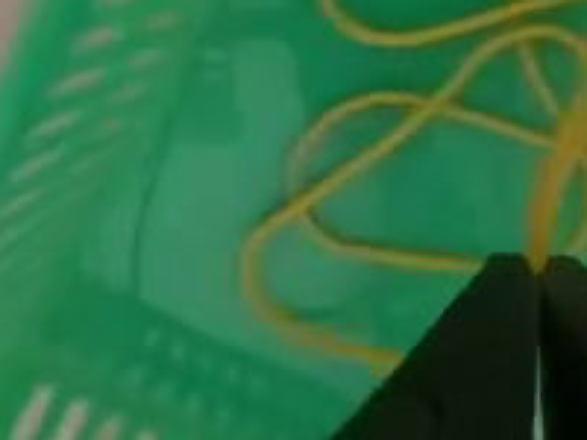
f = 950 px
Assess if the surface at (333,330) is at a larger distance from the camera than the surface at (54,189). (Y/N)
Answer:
Y.
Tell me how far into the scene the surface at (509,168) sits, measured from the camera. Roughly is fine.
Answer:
18 cm.
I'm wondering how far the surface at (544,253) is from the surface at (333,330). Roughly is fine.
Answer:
5 cm.
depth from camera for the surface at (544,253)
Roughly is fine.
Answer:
19 cm.
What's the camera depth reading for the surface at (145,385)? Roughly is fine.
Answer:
20 cm.
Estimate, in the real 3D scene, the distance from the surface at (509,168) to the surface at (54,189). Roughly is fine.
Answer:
8 cm.
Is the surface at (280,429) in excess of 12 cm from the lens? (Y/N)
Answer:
Y.
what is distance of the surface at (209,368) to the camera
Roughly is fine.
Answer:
20 cm.
